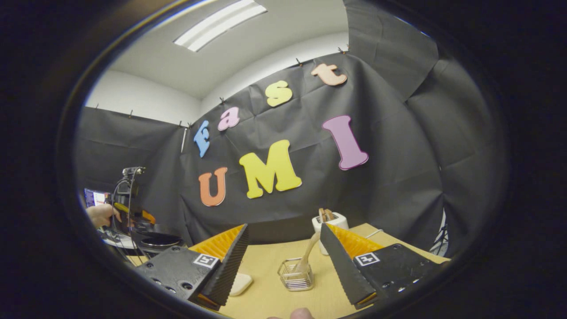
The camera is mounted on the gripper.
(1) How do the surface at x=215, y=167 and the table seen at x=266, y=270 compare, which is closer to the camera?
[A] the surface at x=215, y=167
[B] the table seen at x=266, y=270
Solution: B
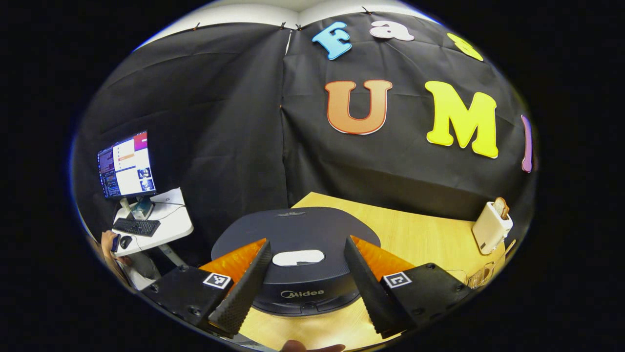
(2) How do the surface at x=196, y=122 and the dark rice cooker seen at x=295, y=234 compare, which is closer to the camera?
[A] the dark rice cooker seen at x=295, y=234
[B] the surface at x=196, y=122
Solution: A
